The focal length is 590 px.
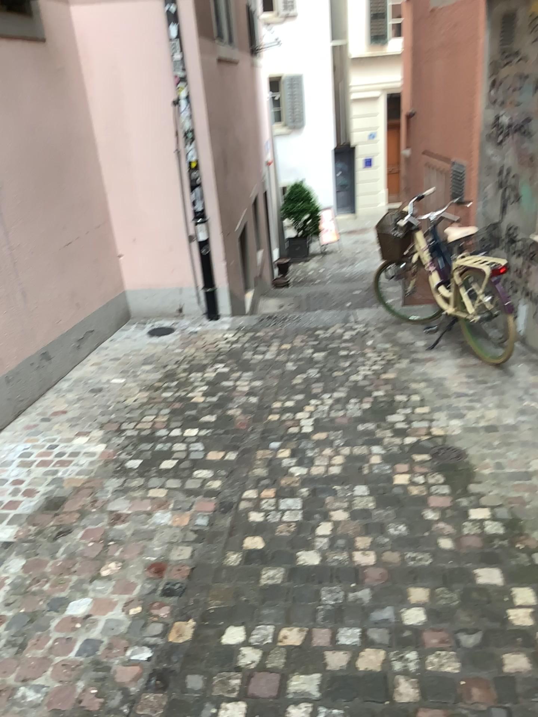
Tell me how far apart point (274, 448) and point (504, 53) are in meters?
3.28

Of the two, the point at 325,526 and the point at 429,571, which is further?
the point at 325,526

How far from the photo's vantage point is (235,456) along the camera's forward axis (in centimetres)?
335

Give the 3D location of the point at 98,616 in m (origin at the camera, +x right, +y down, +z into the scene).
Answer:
(-0.63, 0.99, 2.22)

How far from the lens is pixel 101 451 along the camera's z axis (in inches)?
137

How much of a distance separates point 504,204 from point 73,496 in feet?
12.0

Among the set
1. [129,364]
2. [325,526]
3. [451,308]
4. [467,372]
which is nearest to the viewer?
[325,526]

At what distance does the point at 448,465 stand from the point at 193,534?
4.36ft

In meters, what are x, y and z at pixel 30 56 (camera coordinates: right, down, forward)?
(-1.75, -2.17, 4.38)

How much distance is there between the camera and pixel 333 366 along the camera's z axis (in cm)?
460

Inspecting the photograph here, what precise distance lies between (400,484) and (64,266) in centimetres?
324

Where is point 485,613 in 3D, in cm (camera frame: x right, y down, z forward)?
(75, 91, 206)

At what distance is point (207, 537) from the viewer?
8.68 feet

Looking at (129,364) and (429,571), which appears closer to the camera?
(429,571)

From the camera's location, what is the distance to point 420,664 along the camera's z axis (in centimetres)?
188

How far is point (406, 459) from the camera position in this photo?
314cm

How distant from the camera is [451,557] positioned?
7.73 feet

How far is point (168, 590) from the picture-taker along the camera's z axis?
7.63 ft

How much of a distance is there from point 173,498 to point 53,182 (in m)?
2.96

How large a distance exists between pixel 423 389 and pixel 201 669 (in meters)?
2.55

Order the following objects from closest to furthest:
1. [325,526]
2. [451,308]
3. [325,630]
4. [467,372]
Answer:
[325,630] < [325,526] < [467,372] < [451,308]

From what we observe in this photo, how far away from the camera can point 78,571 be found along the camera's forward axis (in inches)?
97.4

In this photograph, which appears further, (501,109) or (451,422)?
(501,109)
